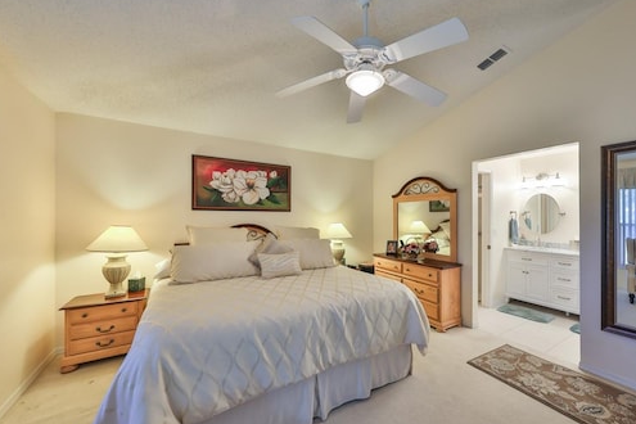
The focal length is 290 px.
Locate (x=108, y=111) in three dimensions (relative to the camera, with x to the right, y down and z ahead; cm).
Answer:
(-208, -101, 304)

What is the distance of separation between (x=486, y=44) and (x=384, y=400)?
3.15 meters

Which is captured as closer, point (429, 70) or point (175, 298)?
point (175, 298)

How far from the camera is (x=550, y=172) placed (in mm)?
4090

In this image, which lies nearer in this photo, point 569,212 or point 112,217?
point 112,217

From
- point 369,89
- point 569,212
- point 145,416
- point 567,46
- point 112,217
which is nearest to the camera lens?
point 145,416

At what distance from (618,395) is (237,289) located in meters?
3.10

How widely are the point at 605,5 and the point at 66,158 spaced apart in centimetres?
508

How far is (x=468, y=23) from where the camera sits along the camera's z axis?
2247 millimetres

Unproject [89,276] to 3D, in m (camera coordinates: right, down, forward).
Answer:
(-2.32, 0.67, 3.10)

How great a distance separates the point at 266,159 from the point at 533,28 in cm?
317

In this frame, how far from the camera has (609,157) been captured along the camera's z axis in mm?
2254

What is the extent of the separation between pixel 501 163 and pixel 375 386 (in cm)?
375

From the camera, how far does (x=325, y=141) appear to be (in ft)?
13.5

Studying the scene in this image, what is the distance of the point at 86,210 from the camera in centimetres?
308

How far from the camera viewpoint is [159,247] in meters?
3.38

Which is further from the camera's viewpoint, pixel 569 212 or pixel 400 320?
pixel 569 212

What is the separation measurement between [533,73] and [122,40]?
3.62 m

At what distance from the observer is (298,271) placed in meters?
2.94

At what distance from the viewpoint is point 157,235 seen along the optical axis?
3.37m

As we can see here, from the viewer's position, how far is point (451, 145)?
363cm

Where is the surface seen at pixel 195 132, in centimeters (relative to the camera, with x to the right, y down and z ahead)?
(-144, -94, 357)

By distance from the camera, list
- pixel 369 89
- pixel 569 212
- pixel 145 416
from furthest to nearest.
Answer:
pixel 569 212 > pixel 369 89 > pixel 145 416
